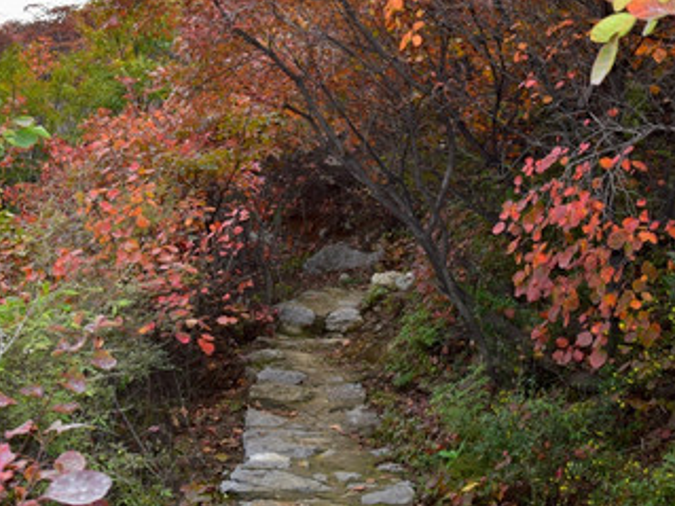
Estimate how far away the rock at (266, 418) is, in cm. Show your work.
Endpoints: (244, 418), (288, 420)
Real size: about 31.7 cm
Size in the image = sqrt((288 - 244)^2 + (420 - 418)^2) = 44 px
Focal length: about 940 px
Distance = focal length * real size / size in the image = 940 * 31.7 / 44 = 677.2 cm
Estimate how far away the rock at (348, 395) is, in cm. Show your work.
Endpoints: (327, 399), (365, 392)
Real size: about 30.5 cm
Size in the image = sqrt((365 - 327)^2 + (399 - 392)^2) = 39 px
Distance = focal length * real size / size in the image = 940 * 30.5 / 39 = 735.1 cm
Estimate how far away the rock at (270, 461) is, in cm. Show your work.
Endpoints: (243, 460), (292, 460)
Real size: about 30.7 cm
Size in the image = 292 - 243 = 49 px
Distance = focal length * real size / size in the image = 940 * 30.7 / 49 = 588.9 cm
